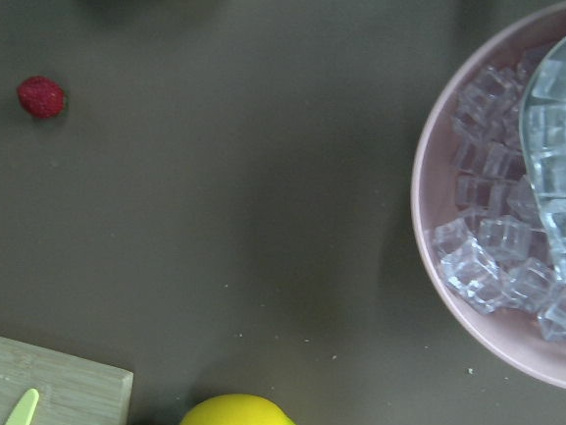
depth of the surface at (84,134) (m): 0.372
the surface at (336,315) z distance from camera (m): 0.346
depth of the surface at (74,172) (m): 0.375
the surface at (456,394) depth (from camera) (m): 0.335
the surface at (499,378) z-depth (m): 0.330
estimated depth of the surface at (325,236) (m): 0.346
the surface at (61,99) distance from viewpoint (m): 0.361
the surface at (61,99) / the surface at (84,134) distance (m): 0.031
